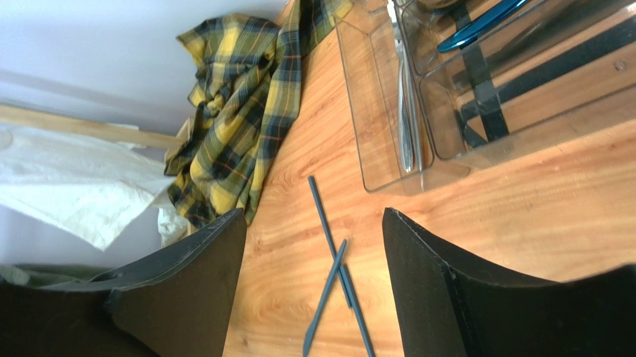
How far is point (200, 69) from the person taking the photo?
2.314 ft

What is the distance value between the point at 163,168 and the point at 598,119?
0.871 metres

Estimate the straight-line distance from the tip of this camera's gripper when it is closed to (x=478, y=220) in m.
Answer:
0.194

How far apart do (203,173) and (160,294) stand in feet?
1.834

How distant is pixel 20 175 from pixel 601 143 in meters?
0.775

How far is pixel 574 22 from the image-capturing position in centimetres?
24.1

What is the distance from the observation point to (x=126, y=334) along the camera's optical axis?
0.060m

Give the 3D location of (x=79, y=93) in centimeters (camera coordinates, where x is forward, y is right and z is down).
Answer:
(78.5, -58.0, -20.8)

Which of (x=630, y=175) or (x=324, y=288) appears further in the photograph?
(x=324, y=288)

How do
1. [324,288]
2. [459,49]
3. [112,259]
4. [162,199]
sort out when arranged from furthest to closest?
[112,259] → [162,199] → [324,288] → [459,49]

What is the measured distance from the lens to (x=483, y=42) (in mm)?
295

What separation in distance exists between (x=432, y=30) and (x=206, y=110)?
0.441 metres

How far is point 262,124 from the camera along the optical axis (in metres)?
0.555

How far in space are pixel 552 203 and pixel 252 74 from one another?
46.3 centimetres

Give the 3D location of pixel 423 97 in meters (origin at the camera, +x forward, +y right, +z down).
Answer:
(0.335, 0.115, -0.084)

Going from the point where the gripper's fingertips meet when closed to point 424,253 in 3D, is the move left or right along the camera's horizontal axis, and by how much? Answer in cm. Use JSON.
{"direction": "right", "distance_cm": 3.2}

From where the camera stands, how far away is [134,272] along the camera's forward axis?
0.076 m

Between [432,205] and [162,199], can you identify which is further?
[162,199]

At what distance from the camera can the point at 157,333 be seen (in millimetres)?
69

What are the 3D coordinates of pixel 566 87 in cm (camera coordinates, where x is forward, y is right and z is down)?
(24.0, 19.1, -6.9)

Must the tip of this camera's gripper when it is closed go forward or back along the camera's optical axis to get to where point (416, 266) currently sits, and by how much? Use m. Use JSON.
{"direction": "back", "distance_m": 0.051}

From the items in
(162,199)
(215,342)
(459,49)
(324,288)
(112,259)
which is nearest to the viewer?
(215,342)

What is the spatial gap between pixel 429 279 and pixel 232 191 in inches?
20.93

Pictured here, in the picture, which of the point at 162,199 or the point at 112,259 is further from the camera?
the point at 112,259

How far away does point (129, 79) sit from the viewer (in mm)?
756

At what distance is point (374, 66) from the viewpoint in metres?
0.402

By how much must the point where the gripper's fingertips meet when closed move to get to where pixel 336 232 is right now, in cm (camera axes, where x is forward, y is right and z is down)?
(26.7, 2.9, 5.5)
